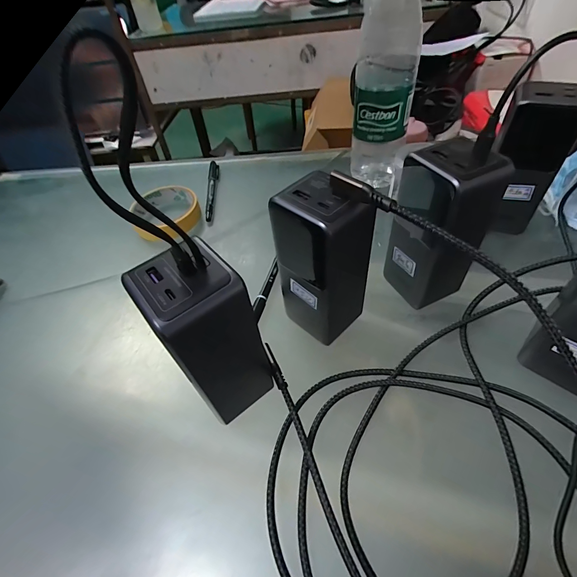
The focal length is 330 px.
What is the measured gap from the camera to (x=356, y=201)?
0.627 ft

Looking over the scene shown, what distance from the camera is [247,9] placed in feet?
3.546

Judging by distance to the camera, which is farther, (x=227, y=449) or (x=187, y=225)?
(x=227, y=449)

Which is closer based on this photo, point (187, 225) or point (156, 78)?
point (187, 225)

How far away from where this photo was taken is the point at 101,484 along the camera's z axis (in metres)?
0.452

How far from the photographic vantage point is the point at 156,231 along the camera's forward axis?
14.4cm

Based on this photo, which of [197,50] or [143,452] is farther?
[197,50]

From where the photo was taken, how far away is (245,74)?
1.024 metres

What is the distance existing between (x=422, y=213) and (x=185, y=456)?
1.529 ft

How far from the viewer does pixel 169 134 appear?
60.92 inches

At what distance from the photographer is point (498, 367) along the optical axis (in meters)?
0.337

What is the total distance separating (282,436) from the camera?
226 mm

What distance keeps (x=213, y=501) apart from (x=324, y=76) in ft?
3.784

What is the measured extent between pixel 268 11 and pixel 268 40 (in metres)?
0.212

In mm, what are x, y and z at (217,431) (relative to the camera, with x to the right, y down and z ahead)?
(-110, 222, 507)

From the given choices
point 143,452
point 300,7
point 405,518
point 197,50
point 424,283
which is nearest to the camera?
point 424,283

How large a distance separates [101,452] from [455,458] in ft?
1.438

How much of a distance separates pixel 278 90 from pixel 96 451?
1.067 metres

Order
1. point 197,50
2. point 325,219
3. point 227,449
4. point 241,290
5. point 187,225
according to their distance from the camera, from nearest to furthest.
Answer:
1. point 241,290
2. point 325,219
3. point 187,225
4. point 227,449
5. point 197,50

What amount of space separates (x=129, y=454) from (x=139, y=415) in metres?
0.061

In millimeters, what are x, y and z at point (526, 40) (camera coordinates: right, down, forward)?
(499, -519, 683)

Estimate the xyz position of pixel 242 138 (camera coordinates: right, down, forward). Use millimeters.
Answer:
(-320, -1033, 2246)

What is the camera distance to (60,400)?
0.381m
